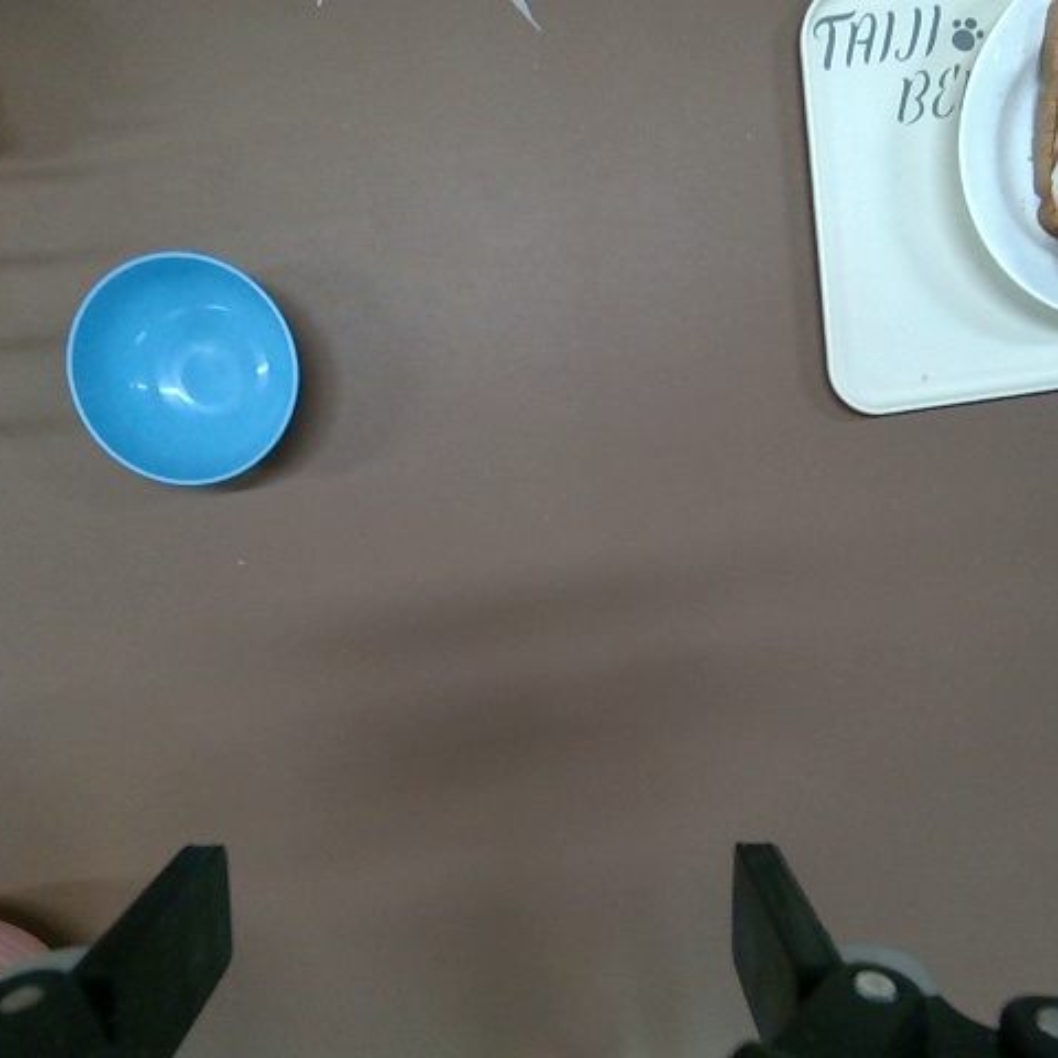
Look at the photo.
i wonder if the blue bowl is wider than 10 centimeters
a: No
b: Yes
b
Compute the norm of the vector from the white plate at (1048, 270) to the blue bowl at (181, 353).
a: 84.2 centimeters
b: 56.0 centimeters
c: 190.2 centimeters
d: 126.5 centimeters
b
